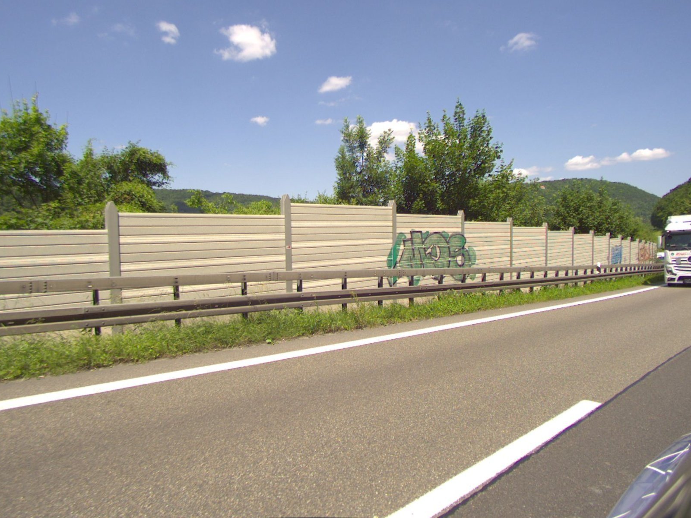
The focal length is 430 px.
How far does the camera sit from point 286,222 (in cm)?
1035

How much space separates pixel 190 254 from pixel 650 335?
9.06 metres

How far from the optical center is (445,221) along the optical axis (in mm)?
15176

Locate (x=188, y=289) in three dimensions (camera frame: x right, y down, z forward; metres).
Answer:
(-3.29, 0.62, 8.74)

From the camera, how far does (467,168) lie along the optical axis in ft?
67.8

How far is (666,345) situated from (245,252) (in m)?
8.04

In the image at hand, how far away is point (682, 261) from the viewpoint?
24872mm

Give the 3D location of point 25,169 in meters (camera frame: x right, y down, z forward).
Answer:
(-9.46, -2.53, 12.02)

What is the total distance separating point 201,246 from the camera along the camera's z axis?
8884mm

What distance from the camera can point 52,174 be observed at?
14261mm

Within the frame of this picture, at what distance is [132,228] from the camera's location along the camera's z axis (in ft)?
26.1

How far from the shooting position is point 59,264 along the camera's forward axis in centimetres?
711

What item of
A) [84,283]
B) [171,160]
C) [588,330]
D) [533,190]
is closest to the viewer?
[84,283]

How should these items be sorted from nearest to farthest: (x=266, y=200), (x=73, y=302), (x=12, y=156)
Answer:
(x=73, y=302), (x=12, y=156), (x=266, y=200)

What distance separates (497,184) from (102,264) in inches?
638

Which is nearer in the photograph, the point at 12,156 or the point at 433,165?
the point at 12,156

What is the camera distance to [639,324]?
9.95 meters

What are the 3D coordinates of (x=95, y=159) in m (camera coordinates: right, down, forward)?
(-8.07, -3.11, 13.27)

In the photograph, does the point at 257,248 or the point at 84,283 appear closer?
the point at 84,283

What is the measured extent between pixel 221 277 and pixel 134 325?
282 centimetres

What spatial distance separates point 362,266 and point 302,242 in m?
2.27

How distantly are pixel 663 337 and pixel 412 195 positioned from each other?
45.0ft

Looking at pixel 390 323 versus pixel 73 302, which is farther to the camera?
pixel 390 323
